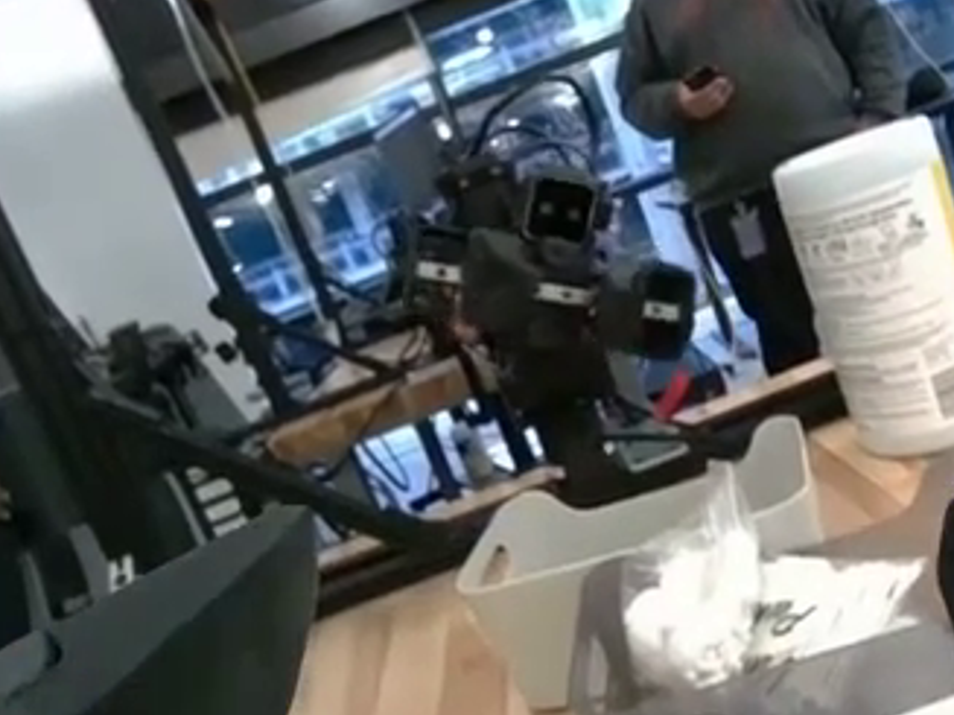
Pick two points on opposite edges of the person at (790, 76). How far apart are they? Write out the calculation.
Physical size ≈ 54.9 cm
Edges: (675, 141), (892, 20)
Size in the image = √((892 - 675)² + (141 - 20)²) = 248 px
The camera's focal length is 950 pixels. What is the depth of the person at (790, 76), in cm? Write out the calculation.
Distance from the camera = focal length · physical size / size in the image = 950 · 54.9 / 248 = 210.3 cm
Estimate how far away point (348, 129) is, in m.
4.266
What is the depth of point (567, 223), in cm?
60.9
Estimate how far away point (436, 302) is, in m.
0.587
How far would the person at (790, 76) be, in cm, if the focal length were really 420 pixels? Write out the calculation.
Distance from the camera = focal length · physical size / size in the image = 420 · 54.9 / 248 = 93.0 cm
